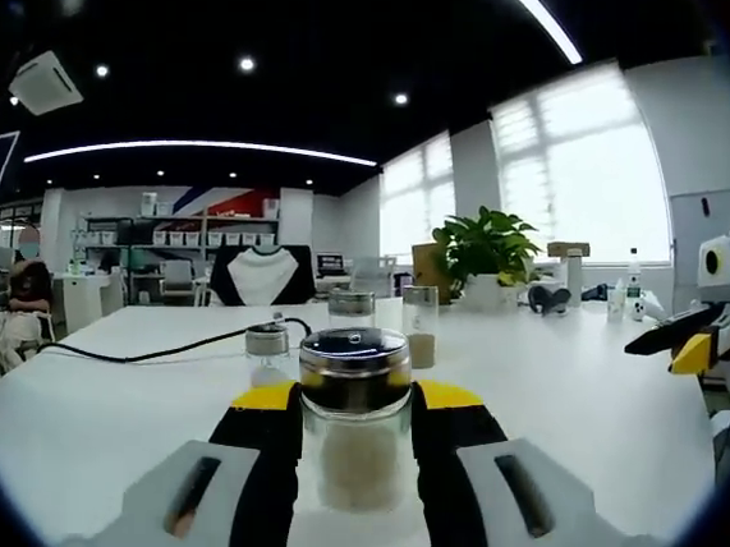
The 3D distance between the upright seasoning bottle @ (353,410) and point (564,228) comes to 2.48 m.
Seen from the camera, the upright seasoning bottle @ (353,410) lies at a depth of 0.09 m.
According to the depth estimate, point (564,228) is 1.83 m from the camera.
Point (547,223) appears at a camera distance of 1.97 m.
